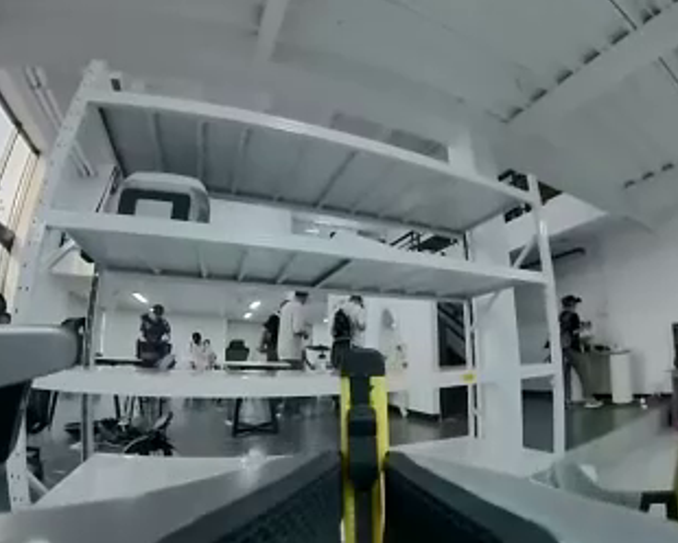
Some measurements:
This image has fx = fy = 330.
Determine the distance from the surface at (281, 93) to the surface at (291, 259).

124cm.

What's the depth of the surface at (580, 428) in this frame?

261cm.

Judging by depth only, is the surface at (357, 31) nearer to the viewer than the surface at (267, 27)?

Nope.

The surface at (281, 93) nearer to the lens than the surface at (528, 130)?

Yep.

